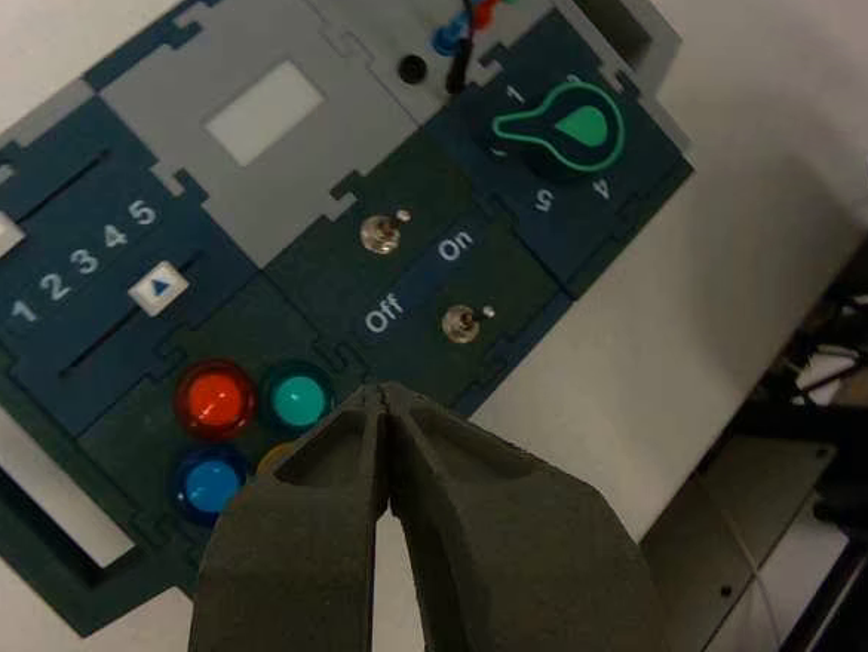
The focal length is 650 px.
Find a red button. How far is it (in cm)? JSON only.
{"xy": [212, 400], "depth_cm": 25.4}
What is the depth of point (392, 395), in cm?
13.1
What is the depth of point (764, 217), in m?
0.426
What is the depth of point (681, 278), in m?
0.407
